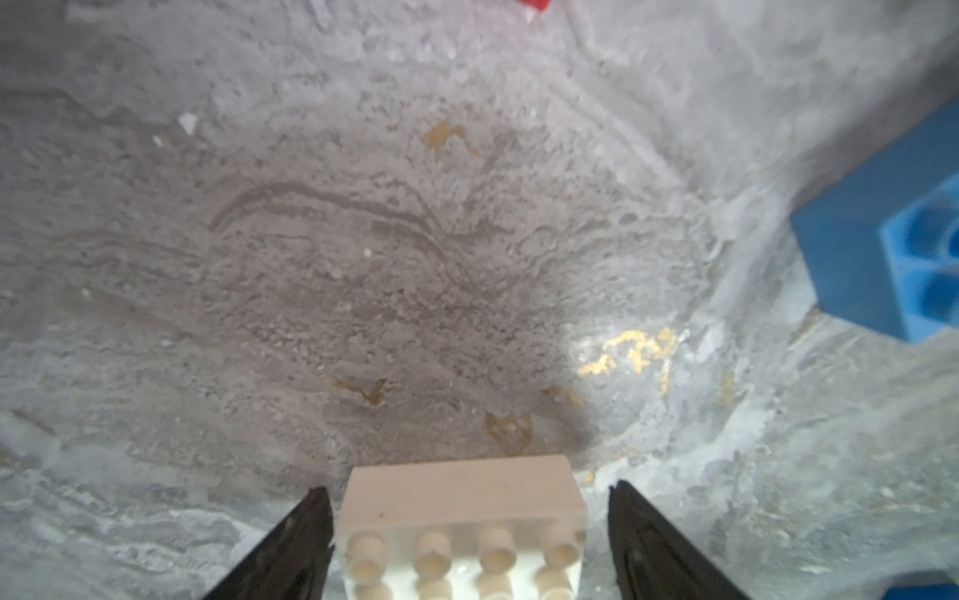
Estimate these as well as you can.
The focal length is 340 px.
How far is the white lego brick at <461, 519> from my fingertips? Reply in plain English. The distance from the fingertips to the white lego brick at <461, 519> is 0.017 m.
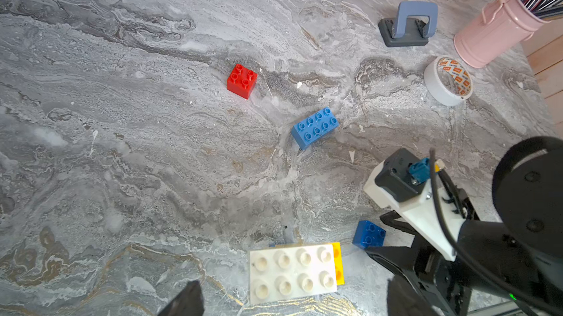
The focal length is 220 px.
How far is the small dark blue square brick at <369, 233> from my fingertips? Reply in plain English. The distance from the fingertips to the small dark blue square brick at <369, 233> is 0.213 m.
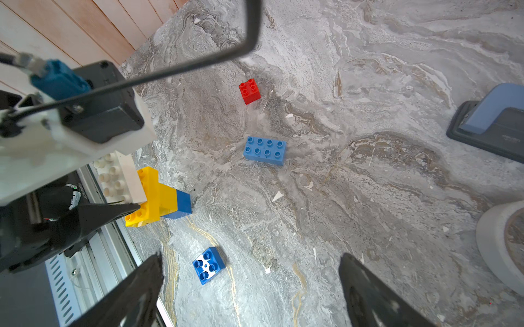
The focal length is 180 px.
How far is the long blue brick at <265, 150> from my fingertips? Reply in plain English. The distance from the fingertips to the long blue brick at <265, 150> is 0.206 m.
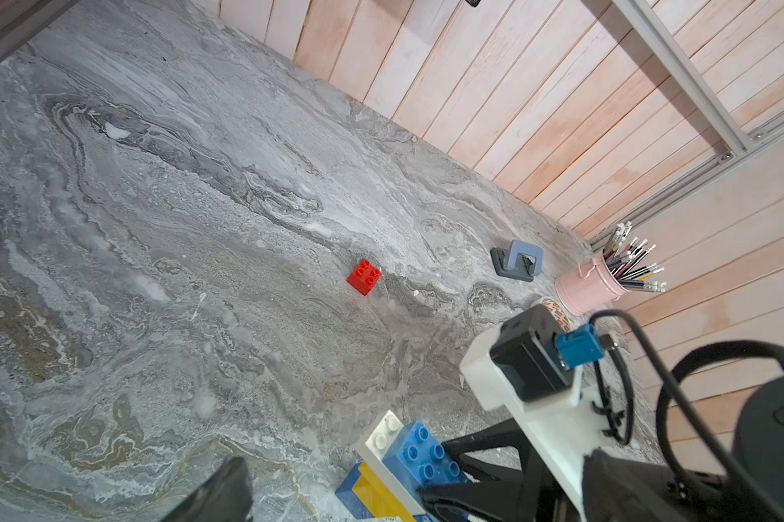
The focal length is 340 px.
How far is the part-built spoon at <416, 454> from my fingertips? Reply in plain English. The distance from the fingertips to the part-built spoon at <416, 454> is 0.143 m.
